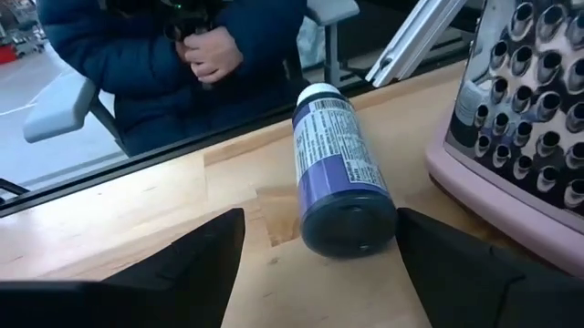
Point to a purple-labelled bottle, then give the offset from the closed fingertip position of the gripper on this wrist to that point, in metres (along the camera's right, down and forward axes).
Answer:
[339,173], offset (0.005, -0.017, -0.010)

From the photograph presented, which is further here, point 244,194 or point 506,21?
point 244,194

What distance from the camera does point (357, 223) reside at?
9.8 cm

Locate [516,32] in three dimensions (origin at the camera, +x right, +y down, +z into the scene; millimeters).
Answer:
(62, -37, 81)

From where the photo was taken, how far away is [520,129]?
8.3cm

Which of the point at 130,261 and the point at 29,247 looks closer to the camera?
the point at 130,261

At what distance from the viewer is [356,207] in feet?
0.308

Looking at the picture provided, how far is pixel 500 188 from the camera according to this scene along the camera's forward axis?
0.293 ft

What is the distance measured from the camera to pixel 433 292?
0.082m

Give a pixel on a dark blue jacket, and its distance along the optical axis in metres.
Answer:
[164,55], 0.555 metres

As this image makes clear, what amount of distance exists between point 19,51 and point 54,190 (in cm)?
429.4

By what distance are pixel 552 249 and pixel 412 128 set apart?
0.103 meters

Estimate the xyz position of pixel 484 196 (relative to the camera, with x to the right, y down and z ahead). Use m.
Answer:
(0.059, 0.009, 0.091)

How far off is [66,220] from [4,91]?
3.411 metres

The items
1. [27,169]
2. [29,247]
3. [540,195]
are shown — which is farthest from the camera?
[27,169]

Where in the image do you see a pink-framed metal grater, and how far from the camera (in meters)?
[516,118], 0.084 meters

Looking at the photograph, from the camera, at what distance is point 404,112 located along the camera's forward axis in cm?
18.1

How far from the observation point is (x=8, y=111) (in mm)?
2230

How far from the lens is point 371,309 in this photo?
0.328ft

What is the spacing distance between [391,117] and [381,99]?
2.2 centimetres
